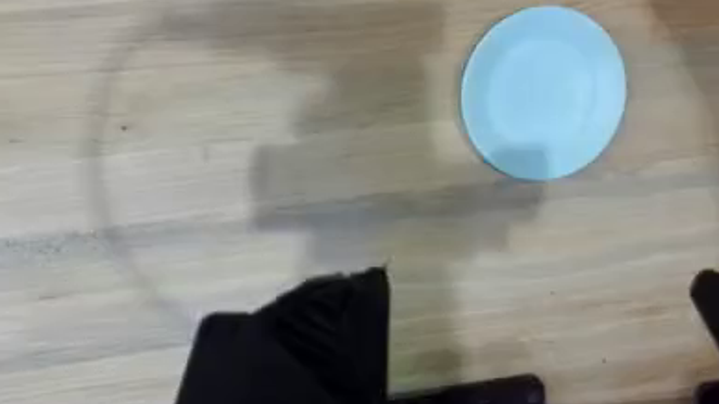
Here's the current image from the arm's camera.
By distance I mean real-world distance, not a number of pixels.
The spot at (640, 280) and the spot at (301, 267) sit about 25 cm from each other.
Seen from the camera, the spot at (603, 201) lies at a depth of 48 cm.
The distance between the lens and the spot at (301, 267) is 47 cm.
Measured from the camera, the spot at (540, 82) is 46 cm away.
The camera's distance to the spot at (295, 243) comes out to 47 cm.
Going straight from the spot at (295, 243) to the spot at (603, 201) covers 22 cm.
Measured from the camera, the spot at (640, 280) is 49 cm away.
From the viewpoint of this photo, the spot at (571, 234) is 48 cm away.
